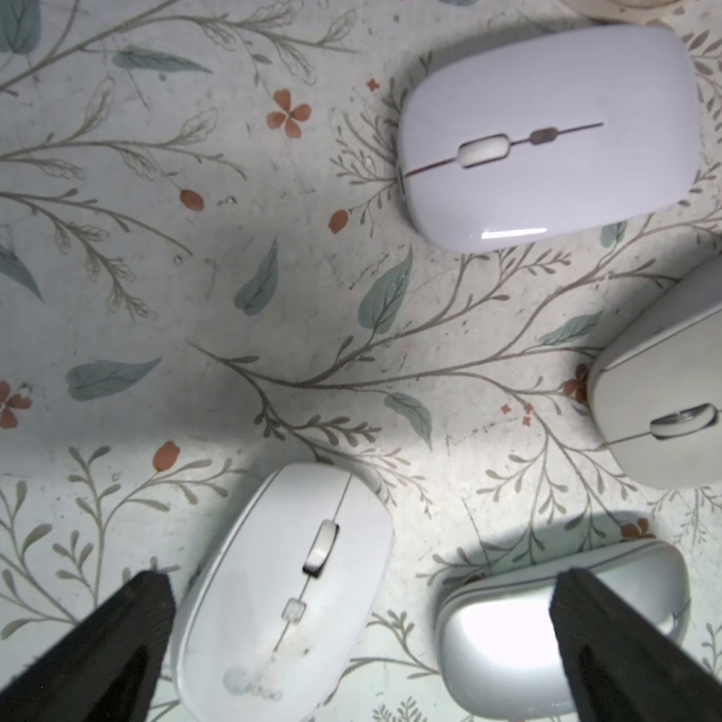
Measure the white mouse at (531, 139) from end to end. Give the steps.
Actual span ≈ 10.7 cm
Edge pixels: (399, 171), (698, 101)
Span in the image = √((698 - 399)² + (171 - 101)²) = 307 px
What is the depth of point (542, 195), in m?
0.129
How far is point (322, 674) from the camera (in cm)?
14.3
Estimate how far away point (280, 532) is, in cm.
13.6
